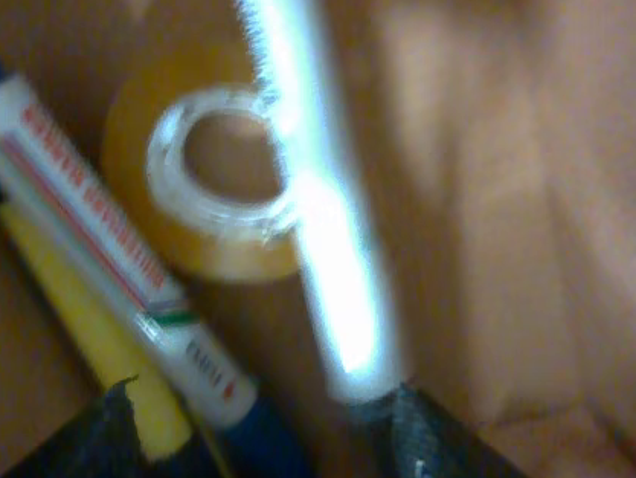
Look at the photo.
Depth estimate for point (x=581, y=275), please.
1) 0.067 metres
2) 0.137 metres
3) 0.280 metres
2)
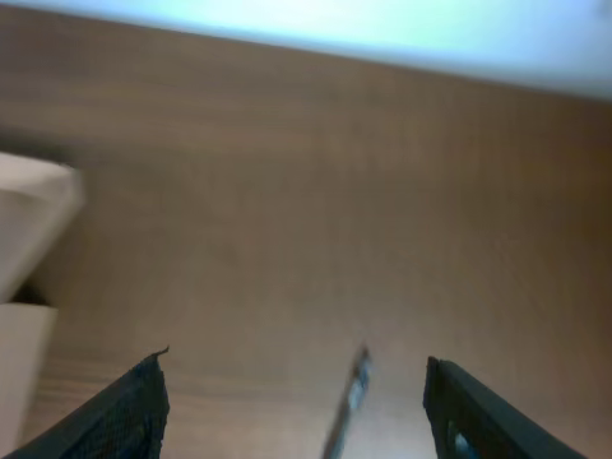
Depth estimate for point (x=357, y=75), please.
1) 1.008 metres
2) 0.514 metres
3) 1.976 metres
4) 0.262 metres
2)
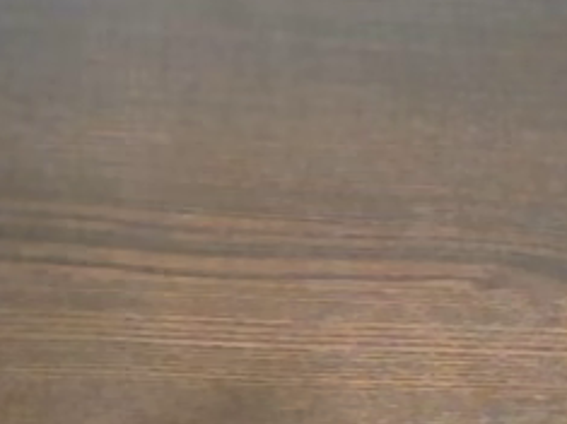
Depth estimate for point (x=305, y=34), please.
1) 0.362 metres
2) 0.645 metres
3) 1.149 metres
1)
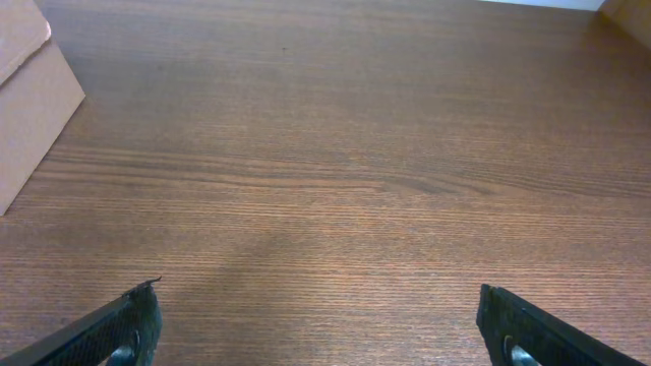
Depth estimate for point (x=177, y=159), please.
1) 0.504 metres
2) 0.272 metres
2)
